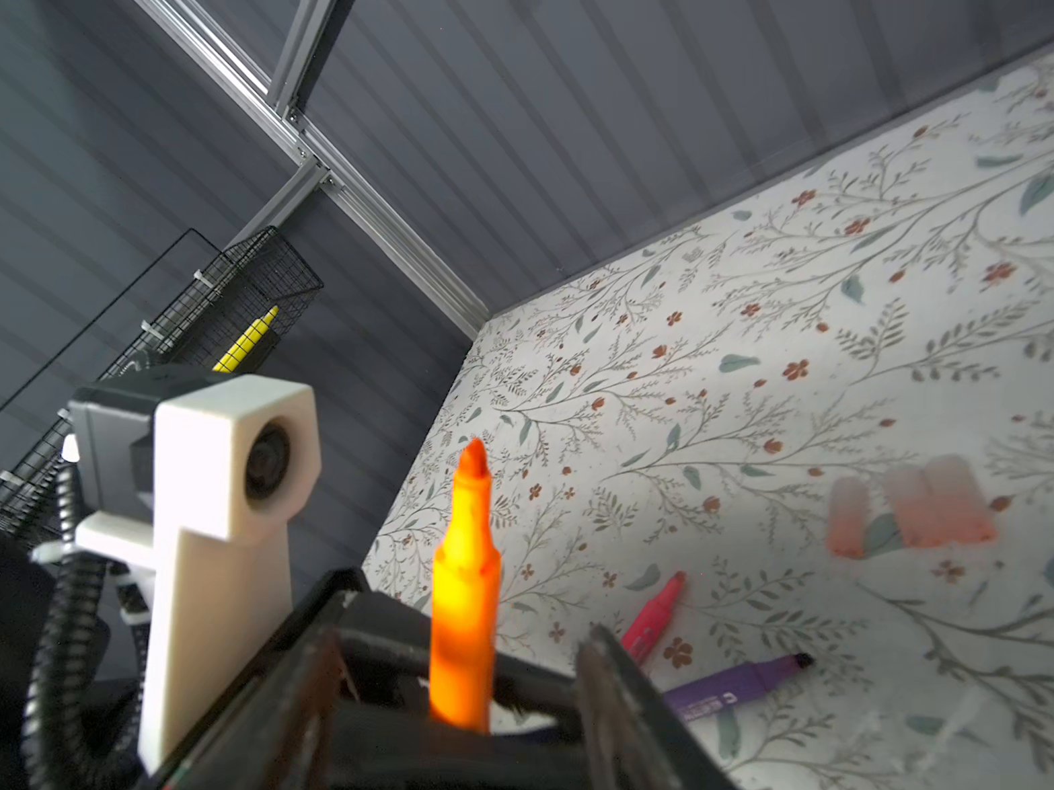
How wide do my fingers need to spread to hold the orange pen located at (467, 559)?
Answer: 1.4 centimeters
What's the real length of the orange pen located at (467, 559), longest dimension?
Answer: 6.1 centimeters
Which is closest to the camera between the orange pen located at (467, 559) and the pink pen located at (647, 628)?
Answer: The orange pen
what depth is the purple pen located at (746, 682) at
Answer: 22.8 centimeters
